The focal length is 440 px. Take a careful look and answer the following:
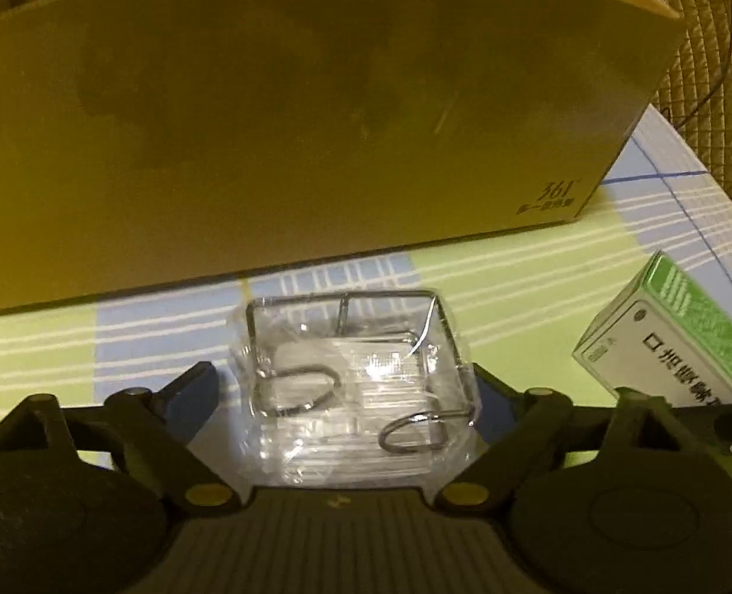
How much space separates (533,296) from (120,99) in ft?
0.600

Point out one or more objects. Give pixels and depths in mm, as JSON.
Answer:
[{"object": "cardboard box", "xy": [253, 122], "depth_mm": 113}, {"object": "checked tablecloth", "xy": [17, 357], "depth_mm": 145}]

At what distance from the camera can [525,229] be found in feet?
0.712

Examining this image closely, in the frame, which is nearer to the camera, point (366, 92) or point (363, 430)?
point (366, 92)

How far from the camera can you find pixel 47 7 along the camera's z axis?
0.062 m

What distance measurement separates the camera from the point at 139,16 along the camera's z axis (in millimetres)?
74

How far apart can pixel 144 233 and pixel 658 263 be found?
192mm

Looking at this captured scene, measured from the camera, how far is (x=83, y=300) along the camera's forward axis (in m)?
0.165

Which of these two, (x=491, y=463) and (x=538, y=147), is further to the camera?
(x=538, y=147)

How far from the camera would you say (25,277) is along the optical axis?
0.137 m

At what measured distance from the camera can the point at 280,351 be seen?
141 mm

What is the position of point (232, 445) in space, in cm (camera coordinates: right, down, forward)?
(-4.6, 5.3, 14.4)

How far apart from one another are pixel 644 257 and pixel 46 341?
0.311 m

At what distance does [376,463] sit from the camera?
133mm

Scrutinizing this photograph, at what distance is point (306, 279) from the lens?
185mm

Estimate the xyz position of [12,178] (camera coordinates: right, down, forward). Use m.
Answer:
(-0.107, -0.034, 0.097)

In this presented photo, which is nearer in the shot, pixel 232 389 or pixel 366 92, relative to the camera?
pixel 366 92

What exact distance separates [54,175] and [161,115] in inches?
1.61
